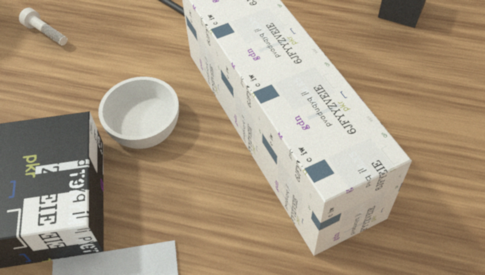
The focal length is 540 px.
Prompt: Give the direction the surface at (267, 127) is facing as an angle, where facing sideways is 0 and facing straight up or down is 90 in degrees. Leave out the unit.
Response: 0

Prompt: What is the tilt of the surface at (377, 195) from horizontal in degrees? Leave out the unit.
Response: 90

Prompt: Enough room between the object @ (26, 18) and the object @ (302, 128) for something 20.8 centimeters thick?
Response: No

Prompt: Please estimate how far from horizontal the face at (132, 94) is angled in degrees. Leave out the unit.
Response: 71

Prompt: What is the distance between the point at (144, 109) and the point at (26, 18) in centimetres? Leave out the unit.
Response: 13.7

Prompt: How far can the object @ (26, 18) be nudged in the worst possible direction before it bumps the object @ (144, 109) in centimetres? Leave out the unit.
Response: 7.6

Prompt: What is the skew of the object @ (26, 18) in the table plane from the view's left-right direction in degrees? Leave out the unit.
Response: 39

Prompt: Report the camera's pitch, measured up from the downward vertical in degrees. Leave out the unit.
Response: 35

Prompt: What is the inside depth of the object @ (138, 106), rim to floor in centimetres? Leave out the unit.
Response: 1.5

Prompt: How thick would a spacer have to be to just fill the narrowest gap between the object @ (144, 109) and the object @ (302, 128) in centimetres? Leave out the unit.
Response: 2.9

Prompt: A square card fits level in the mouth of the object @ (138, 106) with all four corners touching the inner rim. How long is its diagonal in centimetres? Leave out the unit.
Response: 5.0

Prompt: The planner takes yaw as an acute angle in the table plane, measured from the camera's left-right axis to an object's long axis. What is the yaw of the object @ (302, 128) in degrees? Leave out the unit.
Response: 63

